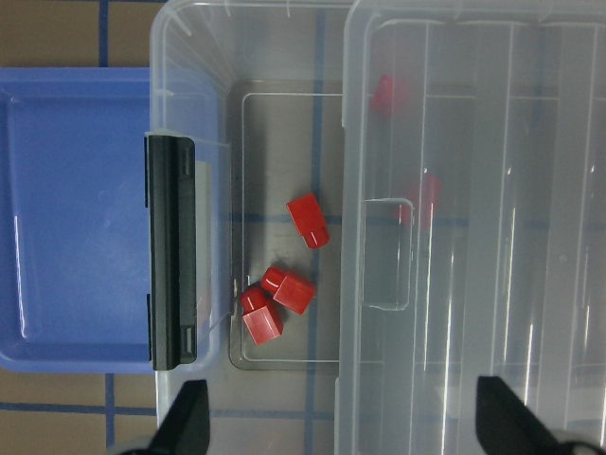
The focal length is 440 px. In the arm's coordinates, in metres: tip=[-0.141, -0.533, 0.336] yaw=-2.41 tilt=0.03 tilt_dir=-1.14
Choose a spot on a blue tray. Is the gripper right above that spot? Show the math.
Blue tray: at (74, 237)
Where the gripper would land: (316, 256)
Error right in the picture ≈ -0.273 m
Error up in the picture ≈ 0.027 m
Picture right, in the arm's axes = (cos(yaw), sin(yaw)) = (cos(-2.41), sin(-2.41)) = (-0.744, -0.668)
Picture up, in the arm's axes = (-sin(yaw), cos(yaw)) = (0.668, -0.744)
Move = error right × picture right + error up × picture up = -0.273 × (-0.744, -0.668) + 0.027 × (0.668, -0.744) = (0.221, 0.162) m
Goal = tip + move = (-0.141, -0.533) + (0.221, 0.162) = (0.080, -0.371) m
Length of the move = √(0.221² + 0.162²) = 0.274 m
Lined up (within 0.02 m)? 0.274 ≥ 0.02, so no
